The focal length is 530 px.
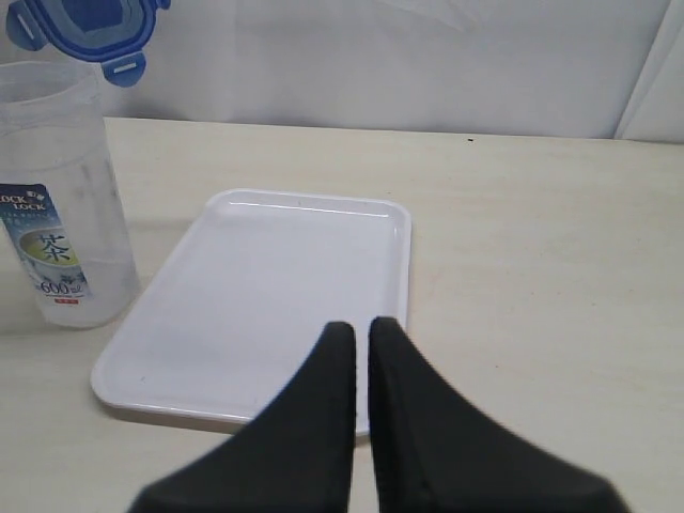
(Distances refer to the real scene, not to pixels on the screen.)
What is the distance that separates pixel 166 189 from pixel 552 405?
0.420 meters

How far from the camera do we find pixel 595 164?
63.4cm

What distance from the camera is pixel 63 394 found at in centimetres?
33.5

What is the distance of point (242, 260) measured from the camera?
0.454 m

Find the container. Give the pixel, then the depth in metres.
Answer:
(59, 204), 0.326 metres

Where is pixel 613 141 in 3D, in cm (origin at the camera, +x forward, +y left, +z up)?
(69.0, -35.5, 12.2)

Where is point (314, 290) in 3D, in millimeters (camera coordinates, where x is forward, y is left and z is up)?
(422, 21, -44)

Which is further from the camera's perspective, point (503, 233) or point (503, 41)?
point (503, 41)

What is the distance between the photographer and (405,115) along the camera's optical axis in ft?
2.284

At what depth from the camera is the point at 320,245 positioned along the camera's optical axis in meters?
0.476

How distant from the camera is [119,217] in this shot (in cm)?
37.3

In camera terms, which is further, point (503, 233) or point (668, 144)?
point (668, 144)

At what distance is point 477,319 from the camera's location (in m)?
0.401

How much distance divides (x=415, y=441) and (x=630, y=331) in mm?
388

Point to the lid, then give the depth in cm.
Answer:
(91,26), 29.6 cm

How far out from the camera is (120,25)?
0.995 feet

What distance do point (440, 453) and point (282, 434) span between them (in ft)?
0.068

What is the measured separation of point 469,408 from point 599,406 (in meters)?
0.308

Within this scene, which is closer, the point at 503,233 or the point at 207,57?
the point at 503,233
